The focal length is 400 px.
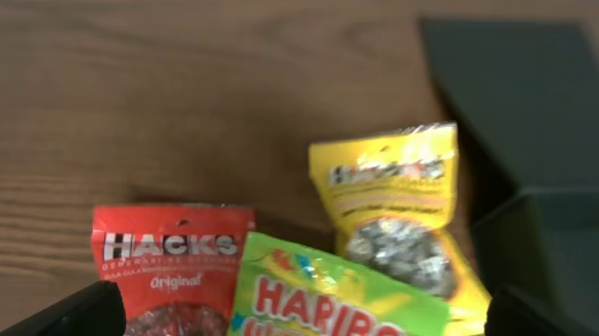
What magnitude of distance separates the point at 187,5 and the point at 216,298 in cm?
30.2

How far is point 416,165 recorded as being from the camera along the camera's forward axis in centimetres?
30.5

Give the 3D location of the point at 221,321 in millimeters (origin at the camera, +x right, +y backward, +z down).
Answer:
(-49, -251, 97)

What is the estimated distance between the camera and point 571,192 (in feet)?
0.861

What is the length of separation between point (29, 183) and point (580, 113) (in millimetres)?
467

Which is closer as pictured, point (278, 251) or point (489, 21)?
point (278, 251)

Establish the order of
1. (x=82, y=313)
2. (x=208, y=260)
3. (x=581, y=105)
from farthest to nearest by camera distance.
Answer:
(x=581, y=105)
(x=208, y=260)
(x=82, y=313)

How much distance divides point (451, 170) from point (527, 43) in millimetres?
227

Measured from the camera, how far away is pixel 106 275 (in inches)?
9.75

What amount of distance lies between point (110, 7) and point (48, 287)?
0.275 m

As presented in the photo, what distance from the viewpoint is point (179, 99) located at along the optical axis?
0.359 metres

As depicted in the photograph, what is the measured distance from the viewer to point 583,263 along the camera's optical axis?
32.1 centimetres

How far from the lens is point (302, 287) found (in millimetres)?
266

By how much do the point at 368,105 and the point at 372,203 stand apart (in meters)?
0.116

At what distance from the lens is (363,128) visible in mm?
363

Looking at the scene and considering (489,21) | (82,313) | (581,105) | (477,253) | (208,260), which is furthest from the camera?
(489,21)

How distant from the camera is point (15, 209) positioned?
0.304m

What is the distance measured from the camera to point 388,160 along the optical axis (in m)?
0.308

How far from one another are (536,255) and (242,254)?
0.631ft

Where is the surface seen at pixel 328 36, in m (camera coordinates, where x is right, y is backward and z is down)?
(0.030, -0.407, -0.136)

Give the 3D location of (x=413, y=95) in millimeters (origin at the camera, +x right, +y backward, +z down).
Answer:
(111, -384, -70)

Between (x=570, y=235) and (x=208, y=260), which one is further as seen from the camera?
(x=570, y=235)
